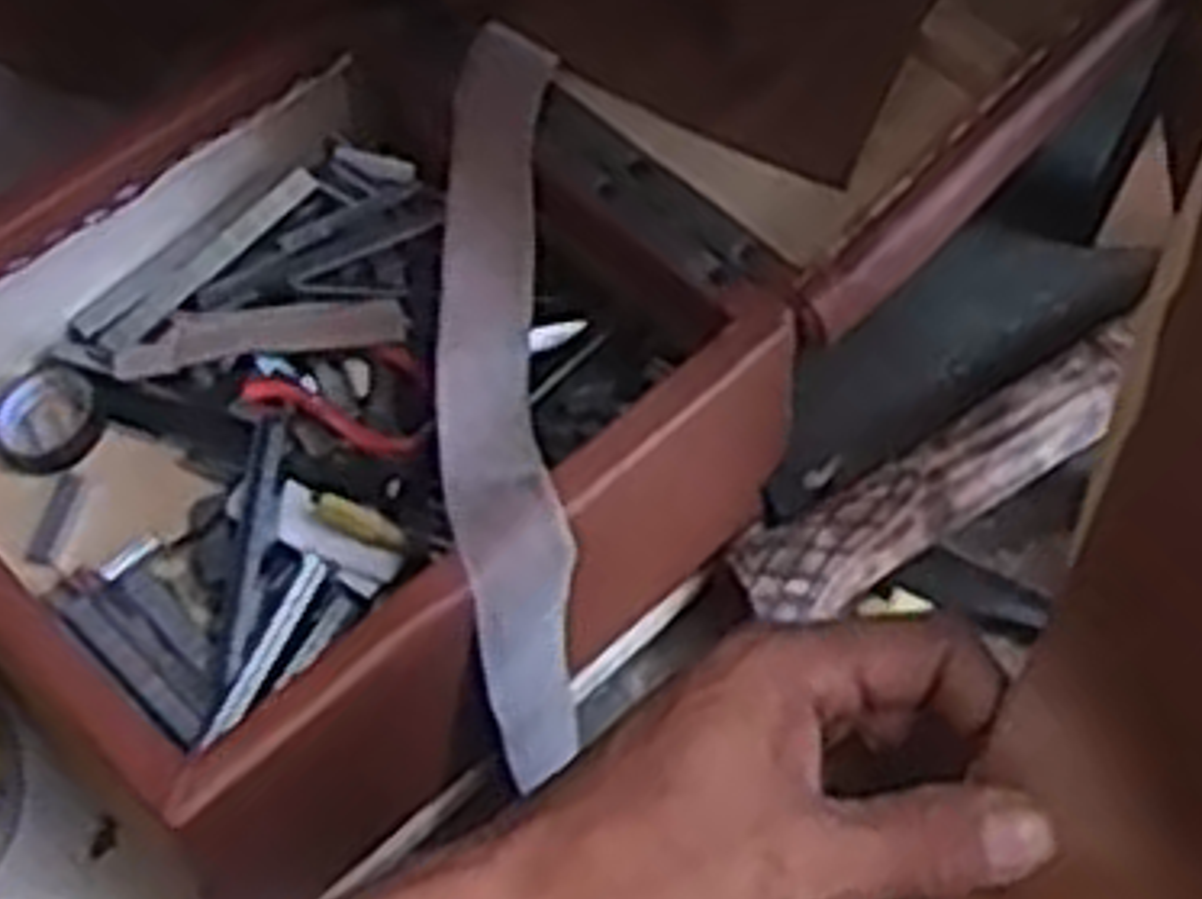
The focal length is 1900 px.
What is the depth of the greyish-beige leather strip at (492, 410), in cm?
74.8
